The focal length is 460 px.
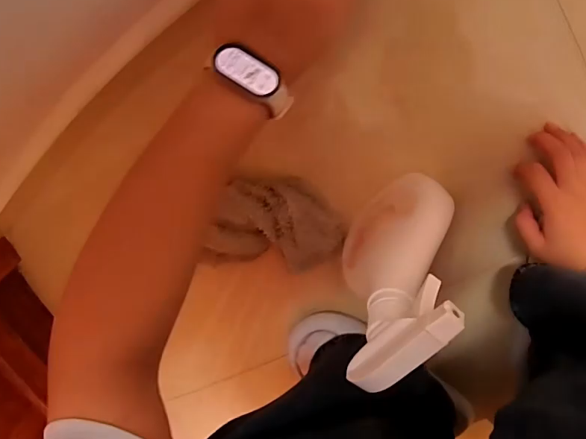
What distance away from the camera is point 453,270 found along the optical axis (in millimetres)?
459

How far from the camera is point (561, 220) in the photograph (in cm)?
33.7

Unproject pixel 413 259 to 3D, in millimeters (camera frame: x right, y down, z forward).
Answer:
(90, 30, 334)

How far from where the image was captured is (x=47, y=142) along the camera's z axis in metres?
0.39

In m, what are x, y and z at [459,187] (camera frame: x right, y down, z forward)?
(0.163, -0.033, 0.429)

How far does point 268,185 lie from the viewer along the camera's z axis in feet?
1.46

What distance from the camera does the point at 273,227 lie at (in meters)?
0.44

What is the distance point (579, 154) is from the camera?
0.34 m

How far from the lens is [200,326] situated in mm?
885

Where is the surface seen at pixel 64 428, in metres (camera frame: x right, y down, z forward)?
(-0.115, 0.093, 0.181)

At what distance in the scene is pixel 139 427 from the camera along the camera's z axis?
0.21 m

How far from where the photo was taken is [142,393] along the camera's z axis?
22.8 cm
